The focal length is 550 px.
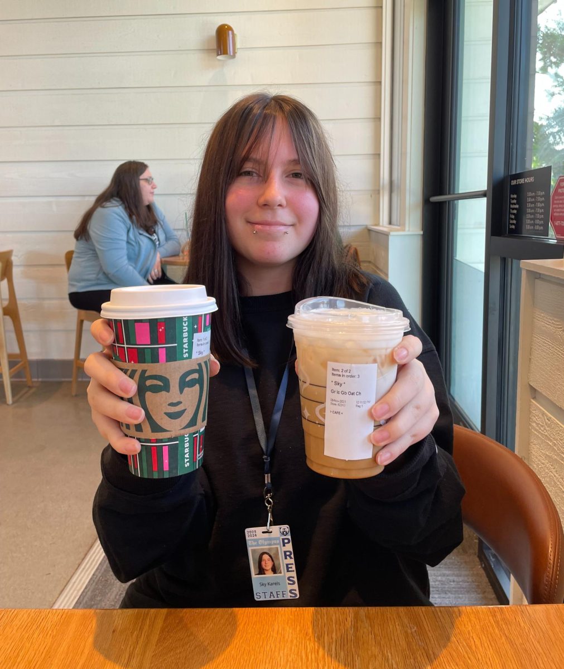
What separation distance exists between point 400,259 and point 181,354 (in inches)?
102

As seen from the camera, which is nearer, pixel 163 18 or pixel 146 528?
pixel 146 528

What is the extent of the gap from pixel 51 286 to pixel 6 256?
1.84 ft

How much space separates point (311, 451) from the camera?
2.19ft

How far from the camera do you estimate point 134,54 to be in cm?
379

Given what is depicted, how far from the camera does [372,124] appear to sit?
382cm

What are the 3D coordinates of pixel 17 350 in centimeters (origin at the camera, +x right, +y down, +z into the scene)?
(-206, 12, 429)

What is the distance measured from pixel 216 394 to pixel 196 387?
34 cm

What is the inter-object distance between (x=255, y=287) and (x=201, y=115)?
316cm

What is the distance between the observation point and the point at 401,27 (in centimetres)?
331

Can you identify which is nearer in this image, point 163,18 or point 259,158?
point 259,158

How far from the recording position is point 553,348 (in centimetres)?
96

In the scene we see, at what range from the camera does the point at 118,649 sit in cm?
58

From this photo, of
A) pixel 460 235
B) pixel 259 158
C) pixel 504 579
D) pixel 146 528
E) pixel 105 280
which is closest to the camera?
pixel 146 528

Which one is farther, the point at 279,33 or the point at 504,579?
the point at 279,33

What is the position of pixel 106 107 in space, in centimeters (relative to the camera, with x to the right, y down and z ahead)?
(-123, -159, 387)

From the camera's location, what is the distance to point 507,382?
193cm

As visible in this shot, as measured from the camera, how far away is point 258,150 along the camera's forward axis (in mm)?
1007

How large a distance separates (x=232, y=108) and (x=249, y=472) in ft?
2.22

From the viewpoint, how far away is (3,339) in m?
3.58

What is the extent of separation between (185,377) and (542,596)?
0.56 metres

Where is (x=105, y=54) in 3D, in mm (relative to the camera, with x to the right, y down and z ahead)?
(-1217, -1929, 3801)

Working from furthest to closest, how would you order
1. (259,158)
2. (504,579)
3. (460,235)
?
(460,235) > (504,579) > (259,158)
